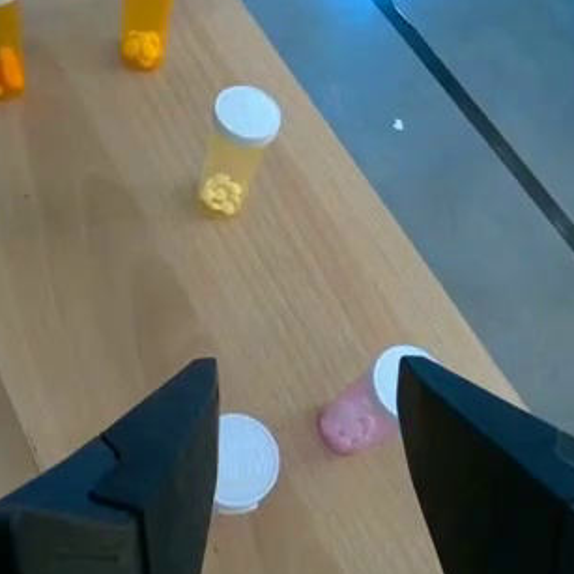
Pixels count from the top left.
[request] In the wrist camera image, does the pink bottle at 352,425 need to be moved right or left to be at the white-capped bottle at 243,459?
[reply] left
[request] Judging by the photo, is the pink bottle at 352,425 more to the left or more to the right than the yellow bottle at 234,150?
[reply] right
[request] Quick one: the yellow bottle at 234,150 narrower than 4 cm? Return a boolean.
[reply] True
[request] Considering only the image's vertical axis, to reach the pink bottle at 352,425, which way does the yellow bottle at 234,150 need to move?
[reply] down
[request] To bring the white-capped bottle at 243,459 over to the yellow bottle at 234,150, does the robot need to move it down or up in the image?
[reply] up
